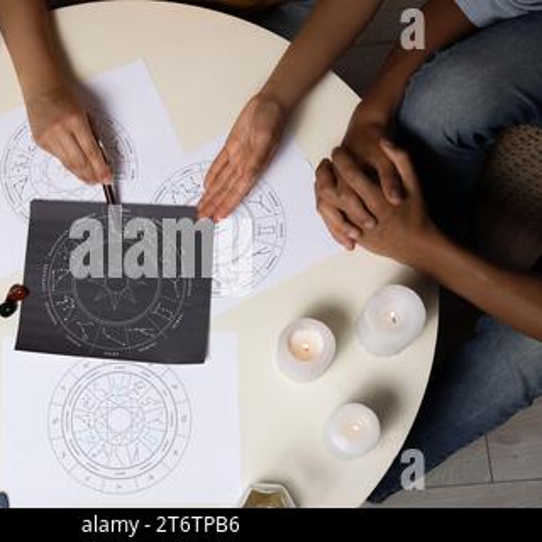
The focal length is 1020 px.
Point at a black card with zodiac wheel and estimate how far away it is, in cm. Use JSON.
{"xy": [117, 283], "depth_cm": 120.4}
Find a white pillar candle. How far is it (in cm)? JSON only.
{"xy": [390, 320], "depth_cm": 112.0}
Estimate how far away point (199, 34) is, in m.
1.282
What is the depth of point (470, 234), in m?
1.643
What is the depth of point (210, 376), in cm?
116.0
